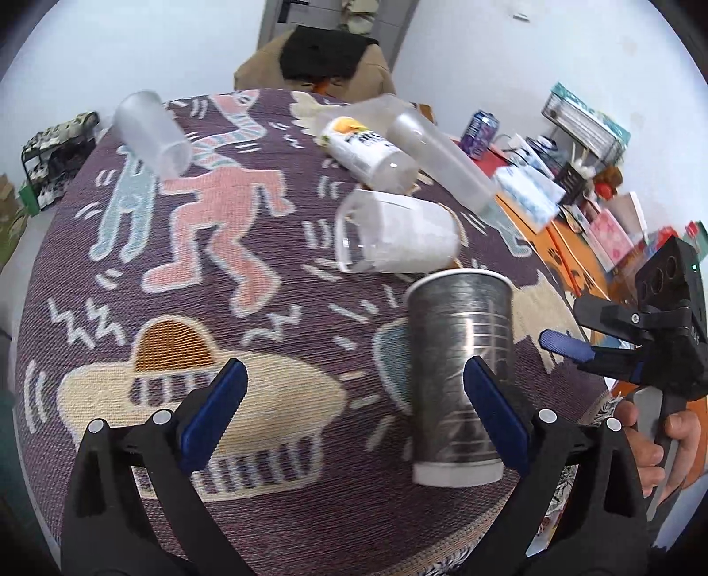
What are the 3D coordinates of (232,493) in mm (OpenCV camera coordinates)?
(-77, 133, 122)

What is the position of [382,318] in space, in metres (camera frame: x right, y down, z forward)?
(0.024, 0.029, 0.226)

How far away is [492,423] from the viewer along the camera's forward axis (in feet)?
0.262

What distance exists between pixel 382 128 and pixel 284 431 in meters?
0.419

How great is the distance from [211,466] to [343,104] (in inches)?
22.39

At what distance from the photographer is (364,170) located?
0.301 meters

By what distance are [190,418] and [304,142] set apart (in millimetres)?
400

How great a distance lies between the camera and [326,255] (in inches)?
9.88

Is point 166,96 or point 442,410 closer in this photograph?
point 442,410

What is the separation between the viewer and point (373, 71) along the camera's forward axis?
68.3 cm

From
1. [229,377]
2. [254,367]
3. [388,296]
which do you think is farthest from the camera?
[388,296]

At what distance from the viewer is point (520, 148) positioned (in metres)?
0.642

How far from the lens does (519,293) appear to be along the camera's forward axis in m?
0.298

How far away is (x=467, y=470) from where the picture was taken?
119 mm

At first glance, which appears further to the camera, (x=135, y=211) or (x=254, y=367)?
(x=135, y=211)

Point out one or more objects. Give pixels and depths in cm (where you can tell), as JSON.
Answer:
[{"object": "long frosted tube", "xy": [443, 160], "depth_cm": 36.1}, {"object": "patterned tablecloth", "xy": [266, 288], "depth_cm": 21.4}, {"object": "white sleeve", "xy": [394, 232], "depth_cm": 19.8}, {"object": "frosted cup", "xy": [151, 130], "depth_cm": 22.3}, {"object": "plastic bottle", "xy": [367, 148], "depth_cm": 29.2}, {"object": "dark patterned paper cup", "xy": [457, 376]}]

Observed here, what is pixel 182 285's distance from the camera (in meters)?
0.193

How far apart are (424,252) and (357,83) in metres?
0.808
